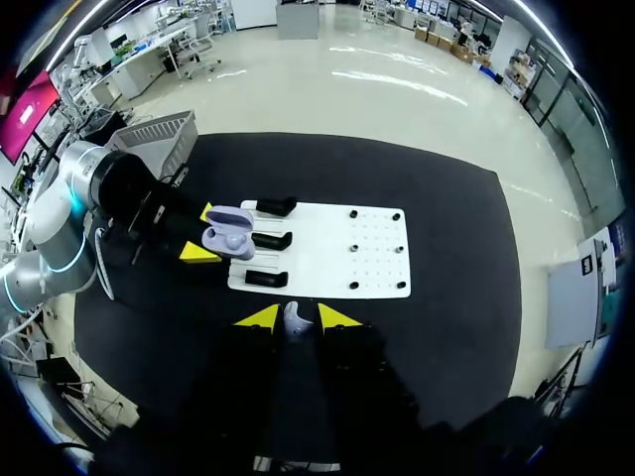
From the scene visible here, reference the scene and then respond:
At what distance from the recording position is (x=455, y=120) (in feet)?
5.074

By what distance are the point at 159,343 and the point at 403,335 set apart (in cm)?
42.6

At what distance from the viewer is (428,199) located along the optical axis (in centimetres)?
37.4

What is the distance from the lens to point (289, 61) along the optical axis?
6.535 feet

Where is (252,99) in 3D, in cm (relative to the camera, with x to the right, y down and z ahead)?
(-50.4, -125.6, 167.0)

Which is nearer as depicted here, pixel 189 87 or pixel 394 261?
pixel 394 261

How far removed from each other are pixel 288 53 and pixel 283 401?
3.351 meters

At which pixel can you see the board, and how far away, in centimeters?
(327, 249), 33.4 centimeters

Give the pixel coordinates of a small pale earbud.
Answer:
[296, 319]

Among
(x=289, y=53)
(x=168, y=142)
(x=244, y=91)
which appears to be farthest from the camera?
(x=289, y=53)

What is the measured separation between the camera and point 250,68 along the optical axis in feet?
6.429

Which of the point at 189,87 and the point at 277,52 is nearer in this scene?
the point at 189,87

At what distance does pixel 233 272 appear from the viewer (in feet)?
1.052

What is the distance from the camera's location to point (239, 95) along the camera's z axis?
171.5 centimetres

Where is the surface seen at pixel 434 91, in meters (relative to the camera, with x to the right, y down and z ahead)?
(1.554, -1.694, 1.758)

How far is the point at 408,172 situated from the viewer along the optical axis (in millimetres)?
398

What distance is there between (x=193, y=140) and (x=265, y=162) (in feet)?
0.696

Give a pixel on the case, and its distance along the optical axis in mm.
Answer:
(229, 239), 173 mm

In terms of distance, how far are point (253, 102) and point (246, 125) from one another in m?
0.353

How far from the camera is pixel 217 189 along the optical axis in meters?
0.384
